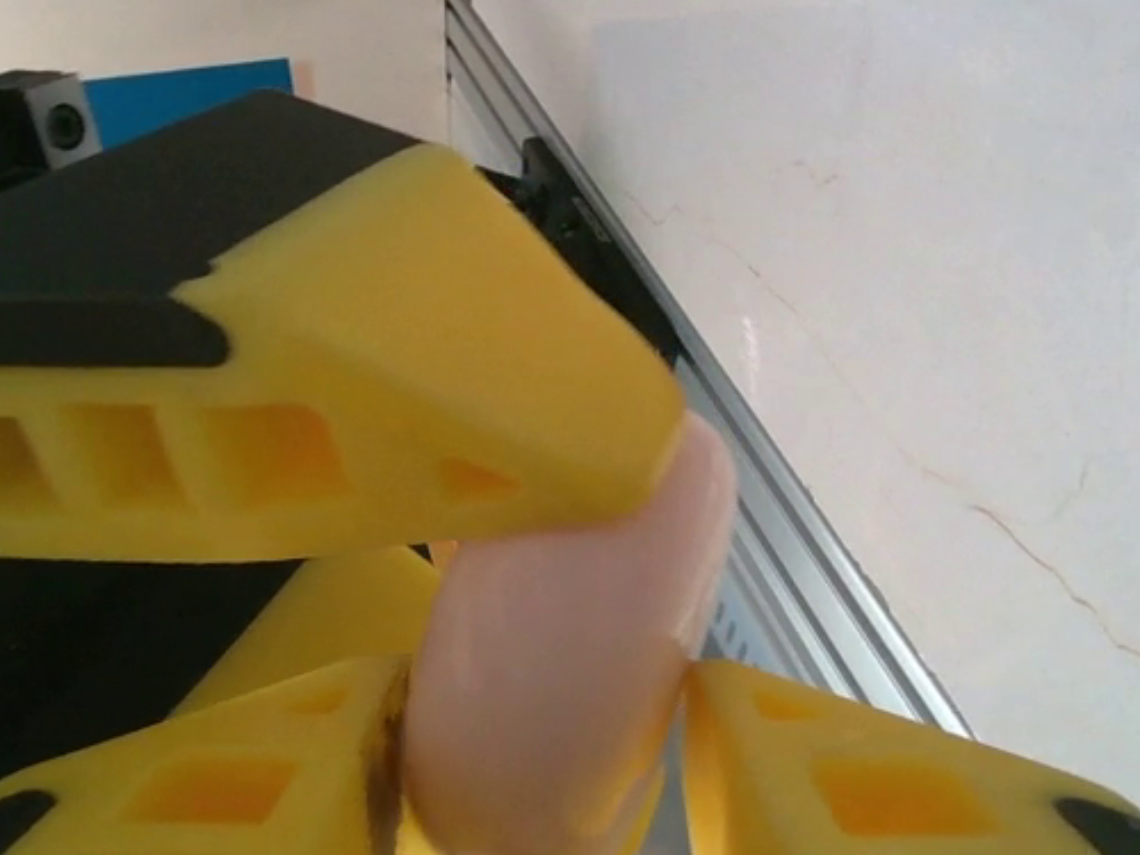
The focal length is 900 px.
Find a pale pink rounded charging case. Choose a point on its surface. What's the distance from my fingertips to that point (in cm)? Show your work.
Where the fingertips would meet: at (548, 696), depth ≈ 9.4 cm
Pale pink rounded charging case: at (550, 650), depth ≈ 7.2 cm
Forward = object depth - fingertip depth = 7.2 - 9.4 = -2.2 cm
Right of the fingertips ≈ 0.0 cm
Down from the fingertips ≈ -1.1 cm
Total distance = √(forward² + right² + down²) = √((-2.2)² + 0.0² + (-1.1)²) = 2.5 cm
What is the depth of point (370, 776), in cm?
7.0
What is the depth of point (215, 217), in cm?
6.9
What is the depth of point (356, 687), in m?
0.081
